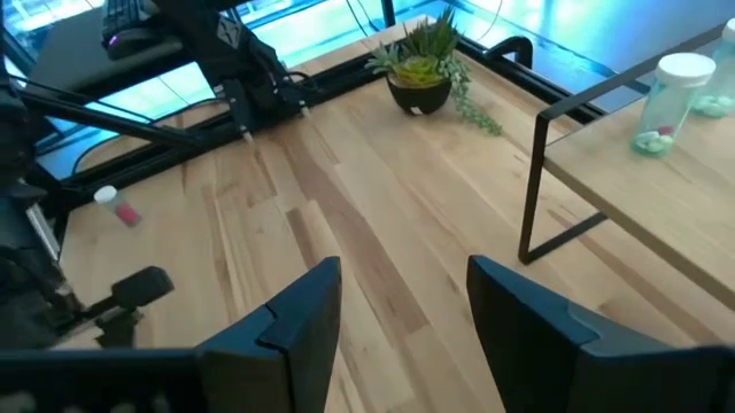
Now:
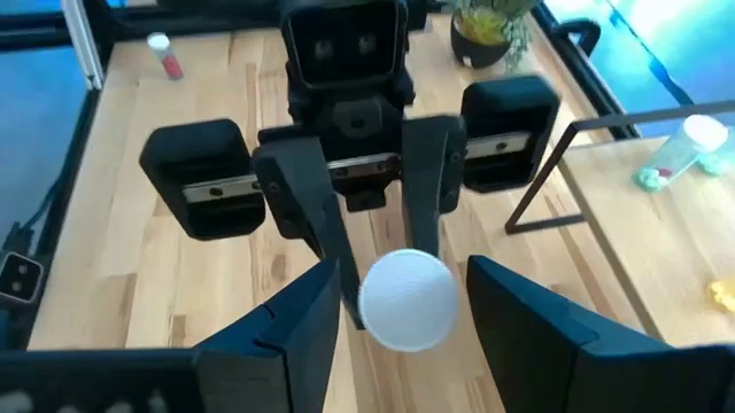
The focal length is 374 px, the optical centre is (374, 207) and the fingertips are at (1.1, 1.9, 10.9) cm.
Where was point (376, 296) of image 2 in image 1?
out of view
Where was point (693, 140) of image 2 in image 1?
[680, 77]
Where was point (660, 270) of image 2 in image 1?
[721, 237]
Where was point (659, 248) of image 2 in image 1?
[708, 214]
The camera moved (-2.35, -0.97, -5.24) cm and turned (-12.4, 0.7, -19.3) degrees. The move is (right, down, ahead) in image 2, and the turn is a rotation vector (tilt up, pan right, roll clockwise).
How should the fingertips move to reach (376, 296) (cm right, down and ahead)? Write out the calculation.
Match in image 1: out of view, so can't triangulate
Depth ≈ 10.2 cm
Right of the camera = (x − centre x) × depth / focal length = (376 − 374) × 10.2 / 374 = 0.1 cm
Down from the camera = (y − centre y) × depth / focal length = (296 − 207) × 10.2 / 374 = 2.4 cm
From the fingertips = (right, down, depth) − fingertips = (0.1, 2.4, 10.2) − (1.1, 1.9, 10.9) = (-1.0, 0.5, -0.7) cm
Would closing now pinch that exact spot? yes
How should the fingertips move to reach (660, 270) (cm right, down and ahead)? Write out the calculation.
Match in image 1: (721, 237)
Lens distortion: small
Corrected for the turn = (721, 237) rotated by (12.4, -0.7, 19.3) degrees = (689, 266)
Parallax in x = 689 − 660 = 29 px
Pixels from centre = 689 − 374 = 315 px
Depth = (focal length × move right − pixels from centre × move ahead) / parallax = (374 × (-2.35) − 315 × (-5.24)) / 29 = (-878.9 − (-1650.6)) / 29 = 771.7 / 29 = 26.6 cm
Right of the camera ≈ 20.6 cm
Down from the camera ≈ 4.5 cm
From the fingertips = (right, down, depth) − fingertips = (20.6, 4.5, 26.6) − (1.1, 1.9, 10.9) = (19.5, 2.6, 15.7) cm
Would closing now pinch that exact spot? no
